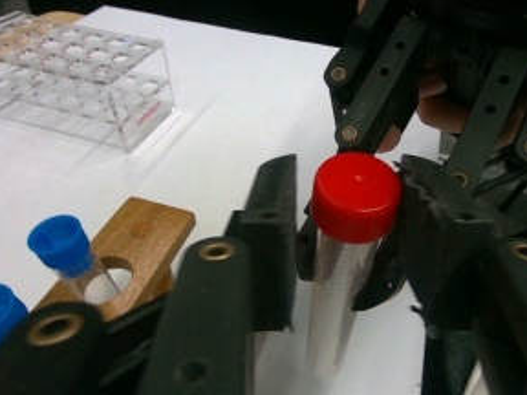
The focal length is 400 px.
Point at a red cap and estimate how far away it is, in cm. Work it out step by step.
Pixel: (357, 189)
Edges: (311, 197), (399, 197)
Span in the image = 399 - 311 = 88 px
Real span ≈ 2.1 cm
Depth = focal length · real span / span in the image = 400 · 2.1 / 88 = 9.5 cm
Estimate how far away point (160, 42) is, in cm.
35.4
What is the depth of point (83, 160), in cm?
33.9
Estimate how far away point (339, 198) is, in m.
0.092
